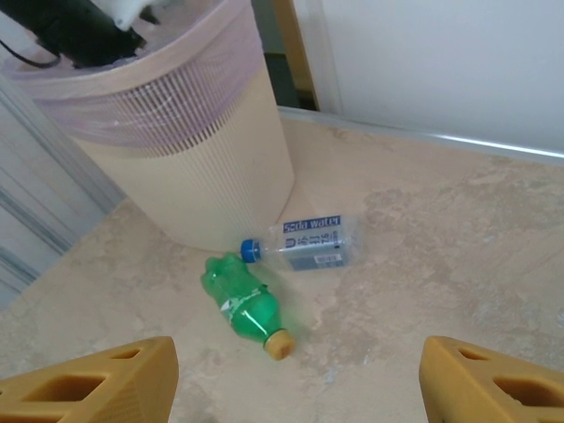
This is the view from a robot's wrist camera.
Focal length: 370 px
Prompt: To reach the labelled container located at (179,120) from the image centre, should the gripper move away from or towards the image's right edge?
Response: away from

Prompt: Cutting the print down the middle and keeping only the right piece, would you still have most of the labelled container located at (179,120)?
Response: no

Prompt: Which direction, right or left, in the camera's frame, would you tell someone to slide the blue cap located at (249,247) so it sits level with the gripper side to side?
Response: right

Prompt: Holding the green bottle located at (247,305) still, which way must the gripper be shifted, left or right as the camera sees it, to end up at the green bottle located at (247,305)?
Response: left

